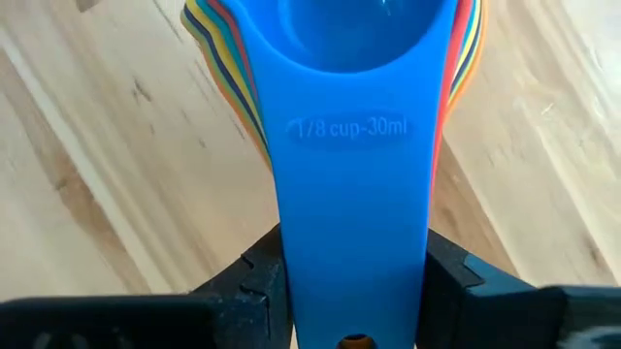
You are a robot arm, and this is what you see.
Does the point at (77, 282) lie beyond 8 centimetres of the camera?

Yes

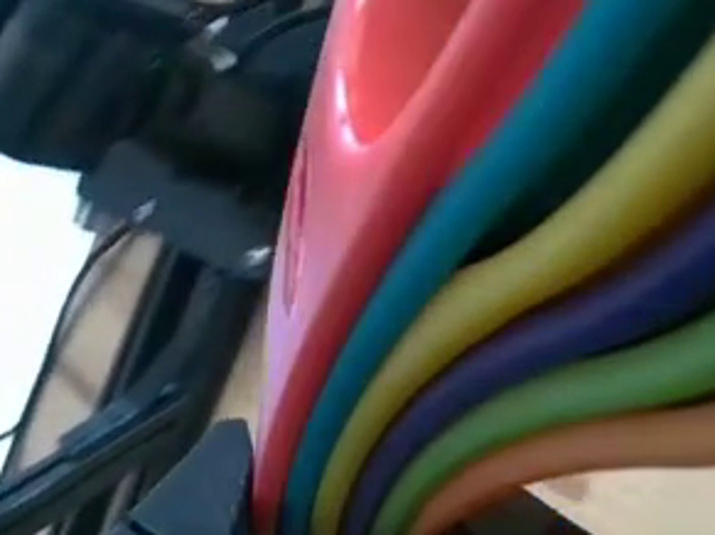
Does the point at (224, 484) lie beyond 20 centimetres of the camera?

No

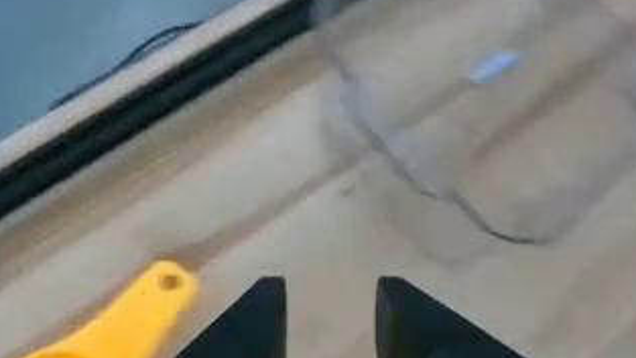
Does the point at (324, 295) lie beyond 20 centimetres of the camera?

Yes

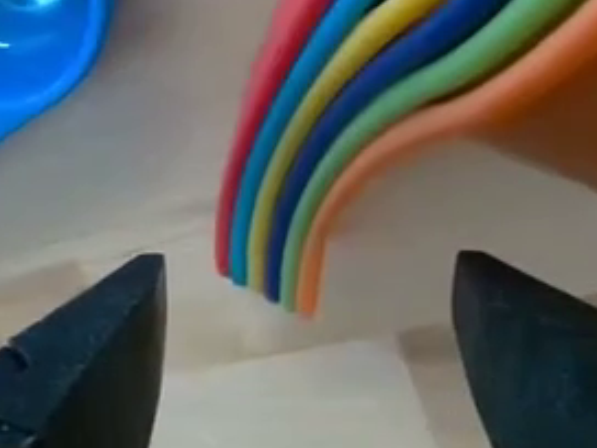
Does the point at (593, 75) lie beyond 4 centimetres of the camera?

Yes

